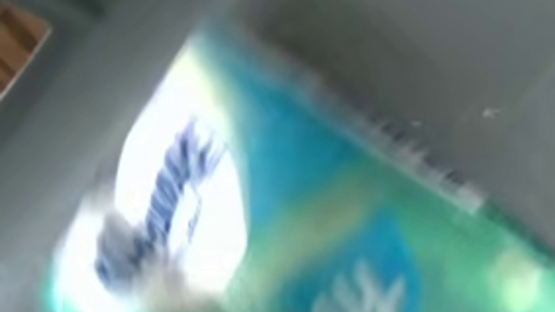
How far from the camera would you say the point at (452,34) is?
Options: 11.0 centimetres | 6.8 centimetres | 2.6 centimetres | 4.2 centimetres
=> 11.0 centimetres
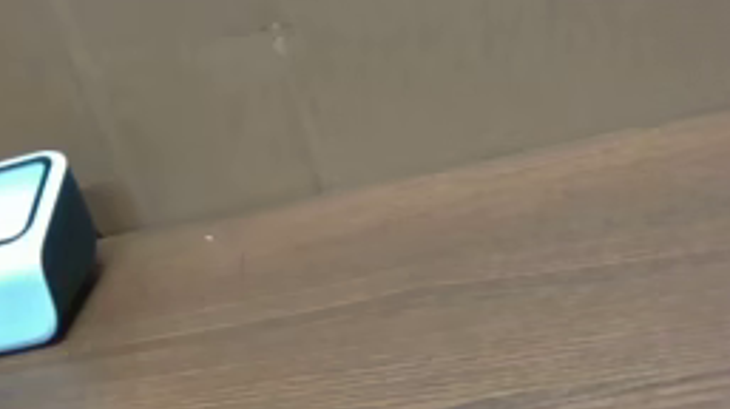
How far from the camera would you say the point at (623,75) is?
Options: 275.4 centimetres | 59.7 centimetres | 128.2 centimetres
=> 59.7 centimetres
